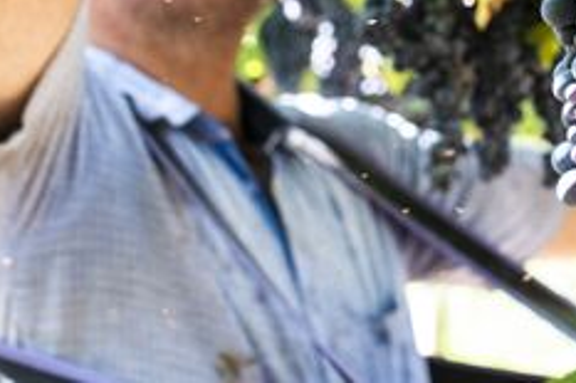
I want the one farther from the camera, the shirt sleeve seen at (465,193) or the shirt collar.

shirt sleeve

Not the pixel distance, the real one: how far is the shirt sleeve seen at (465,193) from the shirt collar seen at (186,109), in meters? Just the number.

0.36

